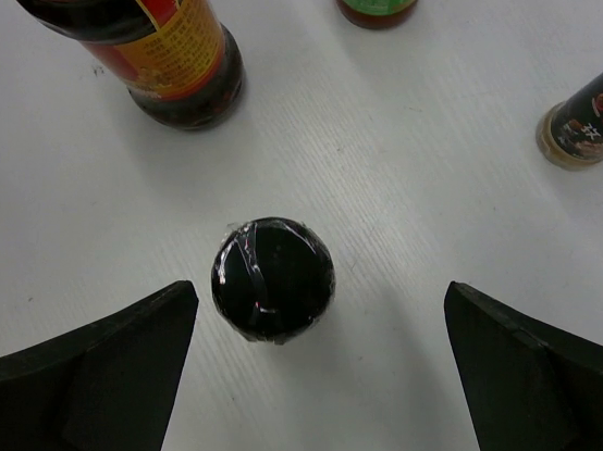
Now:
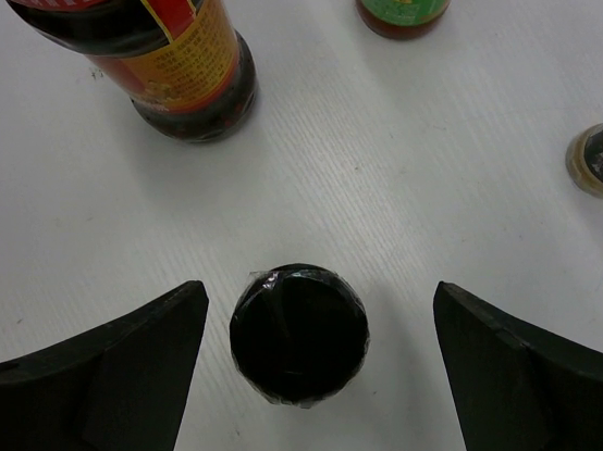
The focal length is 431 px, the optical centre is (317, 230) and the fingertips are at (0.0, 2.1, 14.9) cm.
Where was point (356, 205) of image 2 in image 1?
[339, 184]
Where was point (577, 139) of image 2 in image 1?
[545, 116]
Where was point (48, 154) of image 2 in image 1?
[53, 145]
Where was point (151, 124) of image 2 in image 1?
[148, 113]
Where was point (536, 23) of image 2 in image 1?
[504, 10]
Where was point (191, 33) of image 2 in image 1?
[175, 21]
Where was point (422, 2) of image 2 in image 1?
out of view
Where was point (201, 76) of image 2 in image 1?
[189, 63]
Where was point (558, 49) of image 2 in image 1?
[527, 33]
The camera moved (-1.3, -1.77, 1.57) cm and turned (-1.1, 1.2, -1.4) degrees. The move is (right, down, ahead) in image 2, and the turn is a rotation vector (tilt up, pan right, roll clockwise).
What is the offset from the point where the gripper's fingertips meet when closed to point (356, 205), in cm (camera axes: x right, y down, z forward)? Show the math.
Match in image 1: (339, 184)
Lens distortion: small
With the camera's turn undone = (339, 184) rotated by (1.1, -1.2, 1.4) degrees = (331, 176)
Parallax in y = 176 − 205 = -29 px
Pixels from centre = 176 − 230 = -54 px
Depth = (focal length × move down − pixels from centre × move ahead) / parallax = (431 × (-1.77) − (-54) × 1.57) / (-29) = (-762.87 − (-84.78)) / (-29) = -678.09 / (-29) = 23.4 cm
Right of the camera = (x − centre x) × depth / focal length = (356 − 317) × 23.4 / 431 = 2.1 cm
Down from the camera = (y − centre y) × depth / focal length = (205 − 230) × 23.4 / 431 = -1.4 cm
From the fingertips = (right, down, depth) − fingertips = (2.1, -1.4, 23.4) − (0.0, 2.1, 14.9) = (2.1, -3.5, 8.5) cm
Between the fingers? no
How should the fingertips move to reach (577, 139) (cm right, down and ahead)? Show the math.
Match in image 1: (545, 116)
Lens distortion: small
With the camera's turn undone = (545, 116) rotated by (1.1, -1.2, 1.4) degrees = (537, 114)
Parallax in x = 537 − 577 = -40 px
Pixels from centre = 537 − 317 = 220 px
Depth = (focal length × move right − pixels from centre × move ahead) / parallax = (431 × (-1.3) − 220 × 1.57) / (-40) = (-560.3 − 345.4) / (-40) = -905.7 / (-40) = 22.6 cm
Right of the camera ≈ 13.8 cm
Down from the camera ≈ -4.9 cm
From the fingertips = (right, down, depth) − fingertips = (13.8, -4.9, 22.6) − (0.0, 2.1, 14.9) = (13.8, -7.0, 7.7) cm
Between the fingers? no
